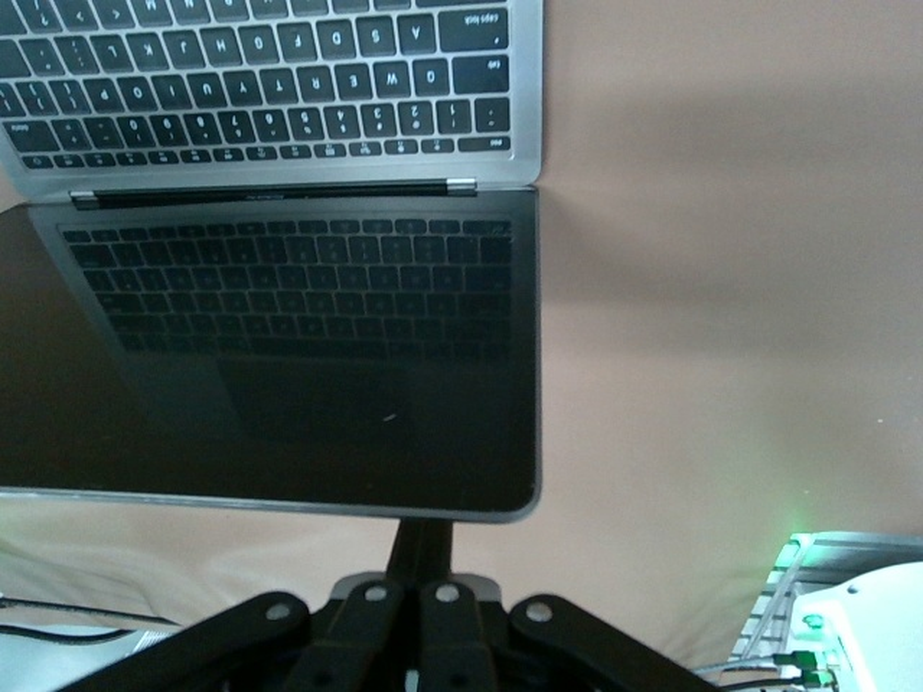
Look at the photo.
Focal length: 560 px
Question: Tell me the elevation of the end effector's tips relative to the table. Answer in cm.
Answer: 20

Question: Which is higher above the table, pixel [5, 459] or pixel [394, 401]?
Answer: pixel [5, 459]

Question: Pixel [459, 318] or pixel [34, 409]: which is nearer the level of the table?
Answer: pixel [459, 318]

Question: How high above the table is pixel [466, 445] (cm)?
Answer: 18

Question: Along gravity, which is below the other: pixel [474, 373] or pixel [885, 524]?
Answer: pixel [885, 524]

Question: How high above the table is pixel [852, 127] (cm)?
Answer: 0

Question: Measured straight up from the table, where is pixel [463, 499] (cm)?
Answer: 20

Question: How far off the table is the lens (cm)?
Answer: 29

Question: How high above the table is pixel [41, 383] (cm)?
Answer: 16

